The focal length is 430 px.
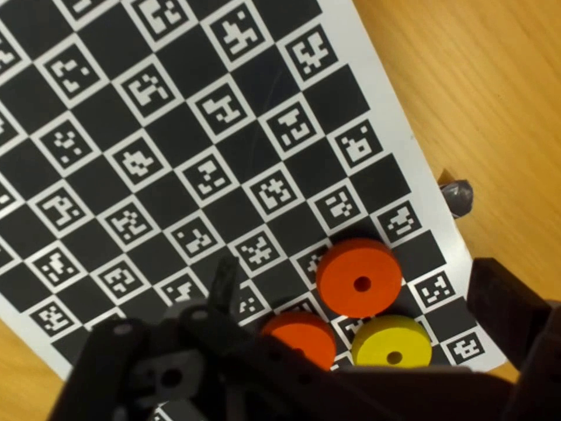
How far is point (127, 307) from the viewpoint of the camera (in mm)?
197

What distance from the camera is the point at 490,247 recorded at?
0.716 feet

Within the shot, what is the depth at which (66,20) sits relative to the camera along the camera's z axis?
153 millimetres

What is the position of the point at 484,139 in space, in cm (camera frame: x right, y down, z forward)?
(9.4, -3.3, 19.9)

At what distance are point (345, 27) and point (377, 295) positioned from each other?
0.11 m

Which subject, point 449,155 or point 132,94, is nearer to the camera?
point 132,94

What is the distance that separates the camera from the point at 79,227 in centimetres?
18.2

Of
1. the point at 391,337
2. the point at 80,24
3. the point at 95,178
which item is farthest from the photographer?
the point at 391,337

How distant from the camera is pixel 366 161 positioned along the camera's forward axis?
177 mm

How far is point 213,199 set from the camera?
0.18m

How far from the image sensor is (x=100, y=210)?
180mm

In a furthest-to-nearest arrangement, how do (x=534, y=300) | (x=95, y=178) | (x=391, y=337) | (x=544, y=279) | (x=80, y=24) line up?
(x=544, y=279), (x=391, y=337), (x=95, y=178), (x=80, y=24), (x=534, y=300)

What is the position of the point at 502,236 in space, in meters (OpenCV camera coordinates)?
(0.112, 0.013, 0.217)

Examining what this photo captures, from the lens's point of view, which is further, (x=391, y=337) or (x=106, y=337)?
(x=391, y=337)

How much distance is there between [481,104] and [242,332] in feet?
0.51

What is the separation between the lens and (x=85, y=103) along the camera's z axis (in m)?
0.16

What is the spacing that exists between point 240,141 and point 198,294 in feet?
0.24

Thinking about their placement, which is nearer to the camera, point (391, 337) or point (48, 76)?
point (48, 76)

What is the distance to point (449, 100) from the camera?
0.19 meters

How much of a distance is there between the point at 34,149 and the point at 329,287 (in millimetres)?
133

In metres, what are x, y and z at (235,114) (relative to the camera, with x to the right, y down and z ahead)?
(-0.018, -0.038, 0.168)

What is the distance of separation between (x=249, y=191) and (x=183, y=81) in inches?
1.98

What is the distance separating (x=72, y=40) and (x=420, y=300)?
0.597 ft
